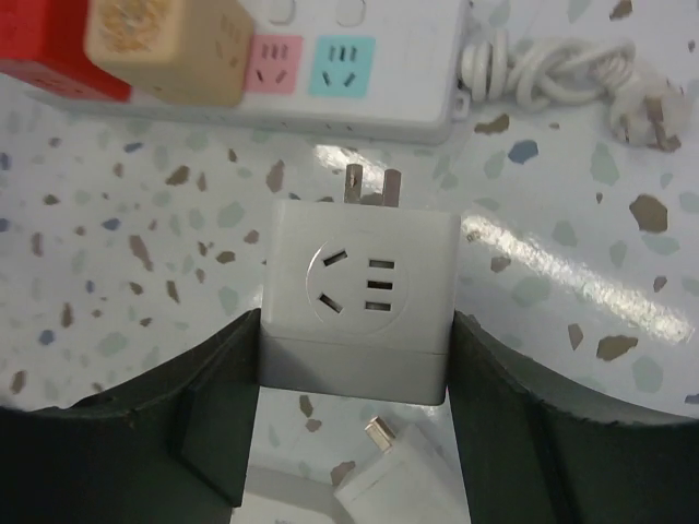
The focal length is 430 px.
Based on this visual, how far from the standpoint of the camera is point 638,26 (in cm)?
22.1

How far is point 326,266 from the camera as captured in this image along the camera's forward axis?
0.426 feet

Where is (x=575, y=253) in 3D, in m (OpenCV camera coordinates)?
(0.115, -0.008, 0.227)

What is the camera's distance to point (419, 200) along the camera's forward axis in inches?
9.86

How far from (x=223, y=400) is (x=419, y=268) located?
65 millimetres

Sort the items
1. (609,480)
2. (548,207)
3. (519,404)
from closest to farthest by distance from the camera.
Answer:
(609,480) < (519,404) < (548,207)

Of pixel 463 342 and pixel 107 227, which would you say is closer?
pixel 463 342

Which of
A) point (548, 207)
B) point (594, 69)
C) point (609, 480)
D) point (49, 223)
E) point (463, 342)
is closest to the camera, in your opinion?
point (609, 480)

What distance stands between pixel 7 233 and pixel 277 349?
13.12 inches

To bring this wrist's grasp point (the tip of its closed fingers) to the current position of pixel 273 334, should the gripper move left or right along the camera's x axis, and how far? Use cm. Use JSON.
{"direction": "left", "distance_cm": 2.4}

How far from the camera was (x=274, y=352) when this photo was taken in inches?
5.13

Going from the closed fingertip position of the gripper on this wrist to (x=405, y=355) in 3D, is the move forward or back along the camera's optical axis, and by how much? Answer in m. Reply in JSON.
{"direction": "back", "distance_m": 0.022}

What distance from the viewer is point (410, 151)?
9.94 inches

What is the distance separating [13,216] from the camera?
13.24 inches

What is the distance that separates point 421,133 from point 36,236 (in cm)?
30.4

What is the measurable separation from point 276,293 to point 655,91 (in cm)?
19.7

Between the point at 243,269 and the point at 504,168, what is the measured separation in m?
0.171

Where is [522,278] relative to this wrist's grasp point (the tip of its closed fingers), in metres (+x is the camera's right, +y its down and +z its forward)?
(0.091, -0.012, 0.085)

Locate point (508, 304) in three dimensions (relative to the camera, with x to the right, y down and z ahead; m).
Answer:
(0.083, 0.019, 0.236)

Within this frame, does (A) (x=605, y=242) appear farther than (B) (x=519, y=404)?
Yes

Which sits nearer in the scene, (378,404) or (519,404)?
(519,404)

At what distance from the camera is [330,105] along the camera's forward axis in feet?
0.768

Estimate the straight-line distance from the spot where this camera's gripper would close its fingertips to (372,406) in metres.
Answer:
0.124

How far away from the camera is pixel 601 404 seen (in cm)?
6.9

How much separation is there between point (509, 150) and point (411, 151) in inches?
2.17

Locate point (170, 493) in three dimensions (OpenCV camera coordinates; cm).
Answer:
(-3.2, 3.9, 7.4)

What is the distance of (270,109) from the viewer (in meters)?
0.245
